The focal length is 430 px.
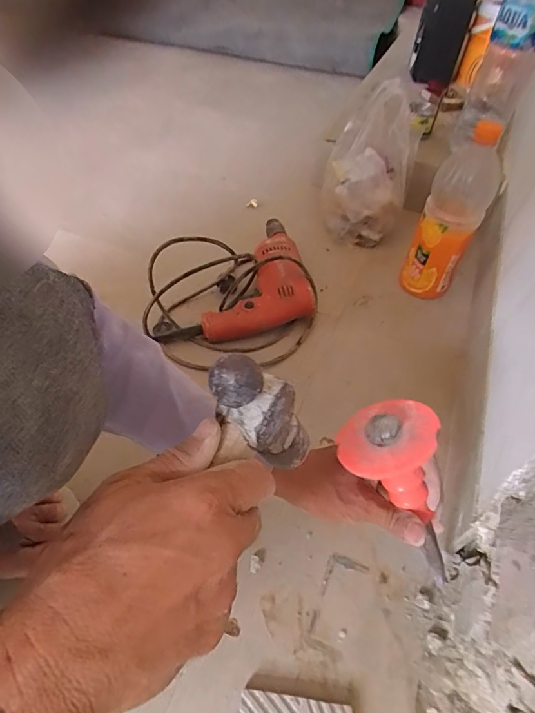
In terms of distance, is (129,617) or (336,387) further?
(336,387)

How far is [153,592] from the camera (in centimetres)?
17.4

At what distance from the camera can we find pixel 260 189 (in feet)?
2.985

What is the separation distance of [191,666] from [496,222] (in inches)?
35.85

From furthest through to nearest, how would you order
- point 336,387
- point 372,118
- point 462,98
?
point 462,98, point 372,118, point 336,387

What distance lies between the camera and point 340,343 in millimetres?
666

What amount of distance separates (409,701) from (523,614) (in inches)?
7.35

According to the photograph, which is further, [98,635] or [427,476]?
[427,476]

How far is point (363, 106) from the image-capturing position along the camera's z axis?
1.015 m

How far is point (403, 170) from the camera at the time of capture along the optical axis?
0.756 m

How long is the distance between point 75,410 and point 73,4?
6.197ft

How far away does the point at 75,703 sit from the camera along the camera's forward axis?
15.8 centimetres

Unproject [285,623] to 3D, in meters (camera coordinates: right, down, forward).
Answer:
(0.018, 0.254, 0.414)

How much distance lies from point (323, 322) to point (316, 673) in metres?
0.457

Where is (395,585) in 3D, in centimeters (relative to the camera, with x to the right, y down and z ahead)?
(13.0, 23.3, 44.2)

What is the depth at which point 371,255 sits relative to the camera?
2.661 feet

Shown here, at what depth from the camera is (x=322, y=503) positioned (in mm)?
354

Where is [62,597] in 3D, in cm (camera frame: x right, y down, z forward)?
(-7.9, 9.3, 16.7)

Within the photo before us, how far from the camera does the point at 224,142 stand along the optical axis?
1.055m

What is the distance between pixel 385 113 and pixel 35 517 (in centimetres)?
76.0

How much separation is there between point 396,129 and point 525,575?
69.0cm

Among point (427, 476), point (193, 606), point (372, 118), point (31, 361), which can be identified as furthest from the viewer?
point (372, 118)

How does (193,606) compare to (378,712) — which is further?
(378,712)
